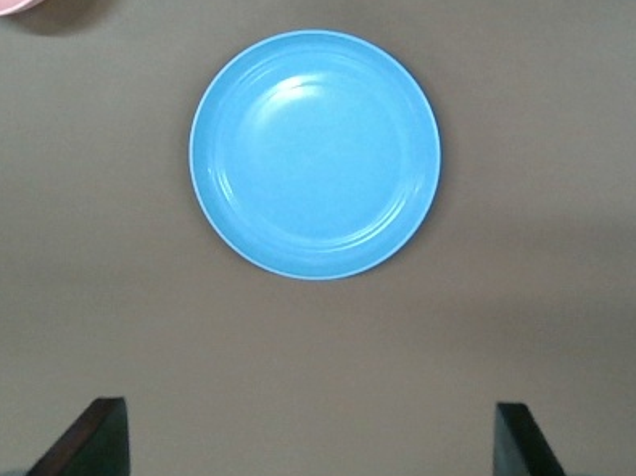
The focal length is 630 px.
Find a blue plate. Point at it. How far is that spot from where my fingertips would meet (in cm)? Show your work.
Where the fingertips would meet: pixel (317, 417), depth: about 16.4 cm
Blue plate: pixel (316, 140), depth: about 50.8 cm
Ahead = object depth - fingertip depth = 50.8 - 16.4 = 34.4 cm
Right of the fingertips: about -2.3 cm
Down from the fingertips: about -10.0 cm
Total distance = sqrt(ahead^2 + right^2 + down^2) = sqrt(34.4^2 + (-2.3)^2 + (-10.0)^2) = 35.9 cm
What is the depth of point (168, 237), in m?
0.529
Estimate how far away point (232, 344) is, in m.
0.541
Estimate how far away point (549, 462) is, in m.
0.120
